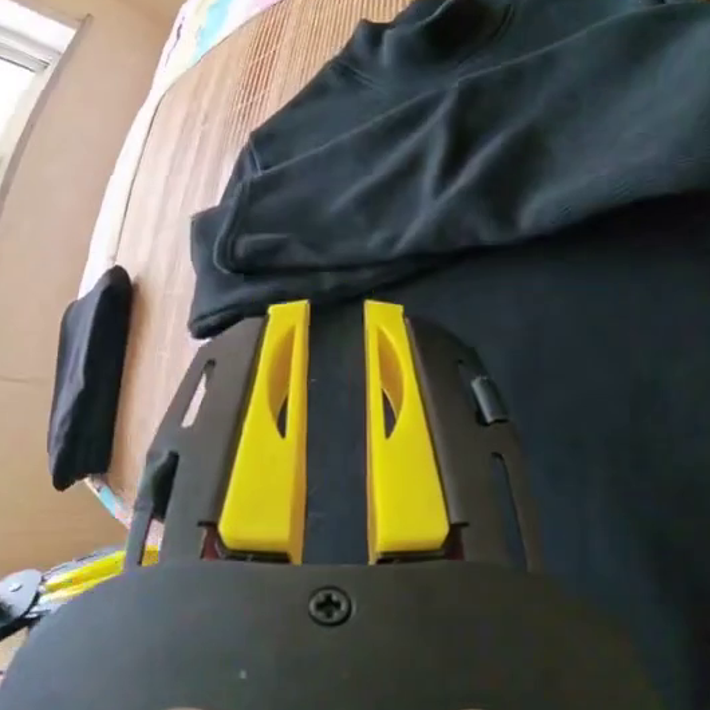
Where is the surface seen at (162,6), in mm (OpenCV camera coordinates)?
(-780, -1421, 986)

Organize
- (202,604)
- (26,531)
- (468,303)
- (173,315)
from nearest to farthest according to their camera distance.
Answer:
(202,604) < (468,303) < (173,315) < (26,531)

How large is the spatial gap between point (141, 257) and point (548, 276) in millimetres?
626

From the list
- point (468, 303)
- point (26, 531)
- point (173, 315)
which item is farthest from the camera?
point (26, 531)

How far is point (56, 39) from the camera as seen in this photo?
0.843 meters

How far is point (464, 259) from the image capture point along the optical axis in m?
0.226

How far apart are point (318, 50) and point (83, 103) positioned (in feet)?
4.017

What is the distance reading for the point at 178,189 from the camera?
524mm

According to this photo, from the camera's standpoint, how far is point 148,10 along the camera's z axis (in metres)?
0.988

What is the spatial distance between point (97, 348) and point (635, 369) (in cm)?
66.4

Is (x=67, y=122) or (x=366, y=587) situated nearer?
(x=366, y=587)

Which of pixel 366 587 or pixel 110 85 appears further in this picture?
pixel 110 85

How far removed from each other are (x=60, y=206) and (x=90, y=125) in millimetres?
334

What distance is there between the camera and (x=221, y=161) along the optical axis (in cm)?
45.6

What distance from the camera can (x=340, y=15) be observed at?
0.346m

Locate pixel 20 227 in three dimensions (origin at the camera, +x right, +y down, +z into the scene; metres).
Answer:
(-1.085, -0.390, 0.872)

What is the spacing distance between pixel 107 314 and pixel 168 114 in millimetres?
457

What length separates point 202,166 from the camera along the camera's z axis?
0.487 metres

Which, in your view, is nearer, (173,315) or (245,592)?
(245,592)

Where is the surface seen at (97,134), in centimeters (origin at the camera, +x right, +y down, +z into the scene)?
(-93.2, -78.0, 100.8)

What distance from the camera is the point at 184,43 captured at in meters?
0.703

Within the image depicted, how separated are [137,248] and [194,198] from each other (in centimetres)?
19.7

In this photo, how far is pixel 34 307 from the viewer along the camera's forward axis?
37.01 inches
